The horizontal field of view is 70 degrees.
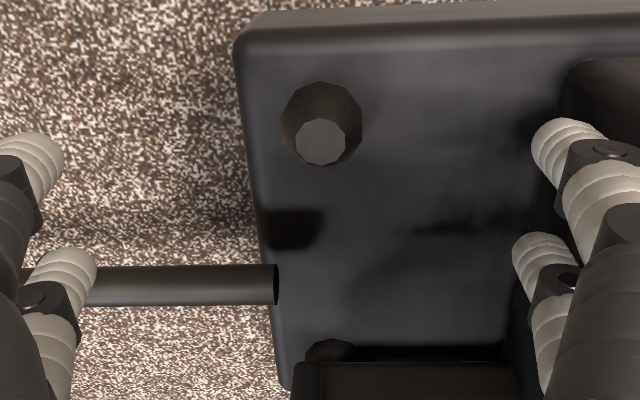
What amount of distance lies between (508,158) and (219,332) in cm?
20.2

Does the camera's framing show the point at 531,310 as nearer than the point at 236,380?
Yes

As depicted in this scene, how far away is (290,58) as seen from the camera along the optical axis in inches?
5.82

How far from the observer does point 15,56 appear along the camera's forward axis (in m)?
0.201

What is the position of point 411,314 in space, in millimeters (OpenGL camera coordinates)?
(40, -51, -203)

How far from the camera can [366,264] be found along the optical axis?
0.190 m

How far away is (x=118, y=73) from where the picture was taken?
0.203m

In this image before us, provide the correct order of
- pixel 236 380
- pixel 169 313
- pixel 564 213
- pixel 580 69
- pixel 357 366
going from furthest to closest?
1. pixel 236 380
2. pixel 169 313
3. pixel 357 366
4. pixel 580 69
5. pixel 564 213

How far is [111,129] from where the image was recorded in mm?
217

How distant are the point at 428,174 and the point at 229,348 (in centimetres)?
18.8

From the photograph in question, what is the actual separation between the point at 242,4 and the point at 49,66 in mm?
91

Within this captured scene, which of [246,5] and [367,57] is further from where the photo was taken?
[246,5]

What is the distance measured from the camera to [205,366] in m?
0.301

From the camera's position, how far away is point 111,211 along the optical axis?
9.49 inches

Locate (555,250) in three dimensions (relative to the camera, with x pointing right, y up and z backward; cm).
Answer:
(6.8, -1.5, -13.4)

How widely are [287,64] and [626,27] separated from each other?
10.5cm

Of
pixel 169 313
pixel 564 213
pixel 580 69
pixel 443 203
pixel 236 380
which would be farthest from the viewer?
pixel 236 380

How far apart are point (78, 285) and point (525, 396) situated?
163 millimetres

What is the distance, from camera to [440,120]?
15.7 centimetres

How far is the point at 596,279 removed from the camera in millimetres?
68

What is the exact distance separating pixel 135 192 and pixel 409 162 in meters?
0.144

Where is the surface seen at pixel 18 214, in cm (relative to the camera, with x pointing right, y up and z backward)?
(-6.0, -0.3, -9.2)

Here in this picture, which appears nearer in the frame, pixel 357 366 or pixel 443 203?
pixel 443 203
